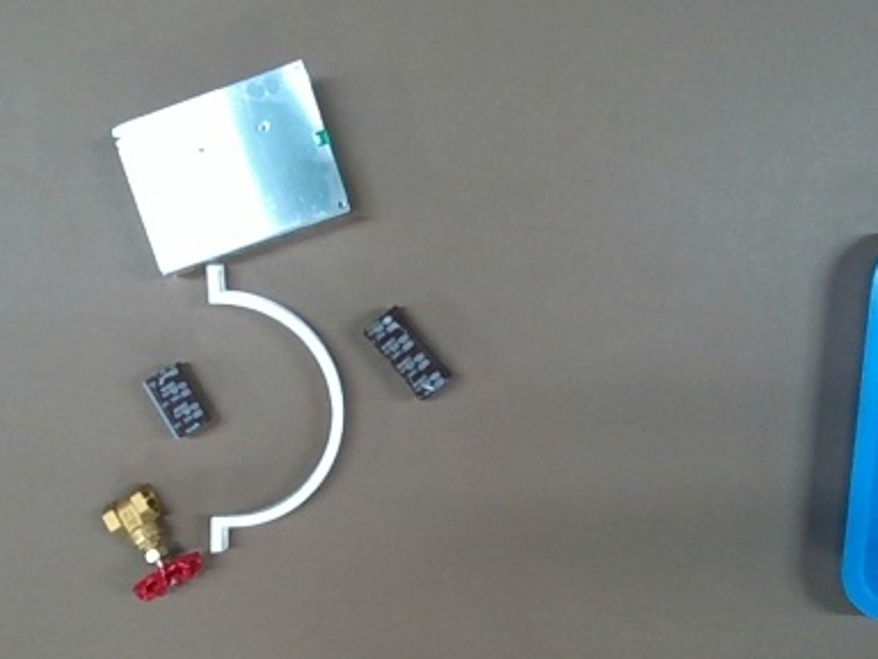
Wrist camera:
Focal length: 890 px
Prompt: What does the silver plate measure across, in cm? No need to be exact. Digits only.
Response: 13

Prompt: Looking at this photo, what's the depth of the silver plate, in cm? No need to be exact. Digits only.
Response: 57

